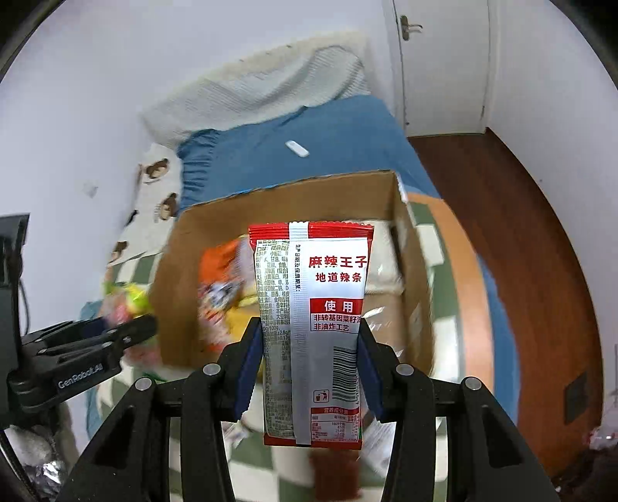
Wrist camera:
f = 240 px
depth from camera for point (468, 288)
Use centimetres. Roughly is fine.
25 cm
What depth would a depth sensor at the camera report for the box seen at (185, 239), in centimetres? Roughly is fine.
35 cm
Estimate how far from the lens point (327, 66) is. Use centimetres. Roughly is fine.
102 cm
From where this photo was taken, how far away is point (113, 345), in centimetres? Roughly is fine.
10 cm
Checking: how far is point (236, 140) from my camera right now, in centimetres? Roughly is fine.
123 cm
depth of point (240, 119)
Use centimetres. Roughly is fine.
129 cm
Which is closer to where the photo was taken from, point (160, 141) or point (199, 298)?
point (199, 298)
